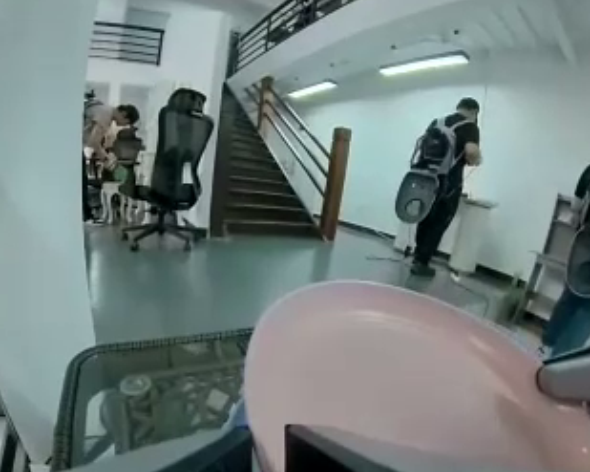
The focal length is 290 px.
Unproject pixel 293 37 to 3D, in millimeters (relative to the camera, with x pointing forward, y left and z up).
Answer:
(3954, -27, 2924)

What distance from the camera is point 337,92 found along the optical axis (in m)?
5.033

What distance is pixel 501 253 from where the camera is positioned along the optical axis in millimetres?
2868

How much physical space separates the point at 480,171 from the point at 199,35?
130.34 inches

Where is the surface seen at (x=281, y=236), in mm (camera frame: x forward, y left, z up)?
(3112, 141, 3)

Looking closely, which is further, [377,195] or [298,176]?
[298,176]

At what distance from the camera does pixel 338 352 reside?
0.152 metres

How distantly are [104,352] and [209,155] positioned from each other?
239.9 centimetres

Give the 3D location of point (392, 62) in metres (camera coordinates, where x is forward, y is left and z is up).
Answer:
(3.809, -1.374, 2.448)

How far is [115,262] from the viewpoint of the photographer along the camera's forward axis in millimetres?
1602

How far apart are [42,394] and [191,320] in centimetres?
66.3

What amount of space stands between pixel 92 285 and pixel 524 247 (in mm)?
3706

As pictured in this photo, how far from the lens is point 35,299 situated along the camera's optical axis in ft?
1.402

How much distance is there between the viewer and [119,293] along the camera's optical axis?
47.38 inches

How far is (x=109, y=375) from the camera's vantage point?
23.7 centimetres

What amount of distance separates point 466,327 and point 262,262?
6.253ft

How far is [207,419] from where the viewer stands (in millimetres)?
219

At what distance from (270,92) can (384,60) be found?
1841mm

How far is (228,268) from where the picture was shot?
5.933 feet

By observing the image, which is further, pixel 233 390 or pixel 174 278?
pixel 174 278

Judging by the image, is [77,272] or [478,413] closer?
[478,413]

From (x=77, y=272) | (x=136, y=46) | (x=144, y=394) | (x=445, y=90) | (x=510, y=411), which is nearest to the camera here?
(x=510, y=411)

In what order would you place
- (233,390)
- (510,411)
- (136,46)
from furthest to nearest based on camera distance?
(136,46)
(233,390)
(510,411)
